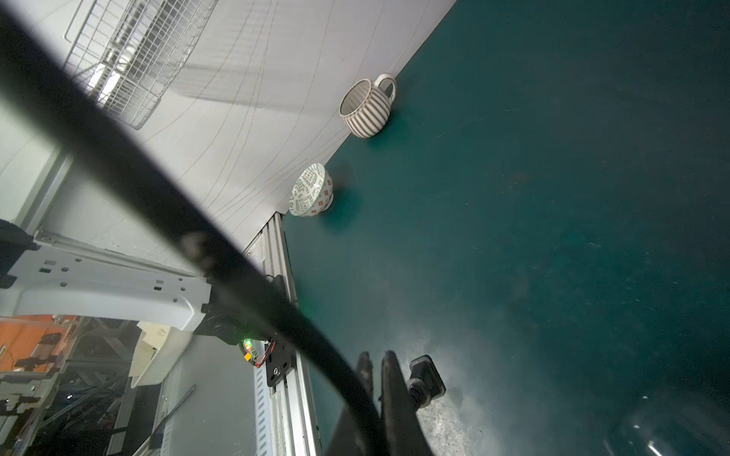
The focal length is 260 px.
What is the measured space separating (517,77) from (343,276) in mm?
411

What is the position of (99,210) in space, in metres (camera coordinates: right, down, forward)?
(-0.612, -0.023, 0.571)

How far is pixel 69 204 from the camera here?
54.5cm

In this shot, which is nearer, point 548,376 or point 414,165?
point 548,376

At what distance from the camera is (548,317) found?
253 mm

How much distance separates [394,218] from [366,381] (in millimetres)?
368

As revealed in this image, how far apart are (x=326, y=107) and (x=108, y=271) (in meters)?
0.49

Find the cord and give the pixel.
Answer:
(157, 190)

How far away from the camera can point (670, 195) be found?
0.761 feet

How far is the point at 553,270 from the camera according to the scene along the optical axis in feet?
0.87

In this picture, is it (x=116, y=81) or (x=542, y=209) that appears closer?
(x=542, y=209)

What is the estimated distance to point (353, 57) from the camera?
59.0 centimetres

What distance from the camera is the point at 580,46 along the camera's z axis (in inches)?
13.72

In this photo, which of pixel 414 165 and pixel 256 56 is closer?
pixel 414 165

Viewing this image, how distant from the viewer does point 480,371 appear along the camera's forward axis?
27.1 centimetres

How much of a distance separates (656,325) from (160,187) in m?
0.32

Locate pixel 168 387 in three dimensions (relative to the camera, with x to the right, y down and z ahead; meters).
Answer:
(-0.592, 0.443, 0.738)

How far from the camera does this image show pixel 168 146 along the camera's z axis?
0.56m
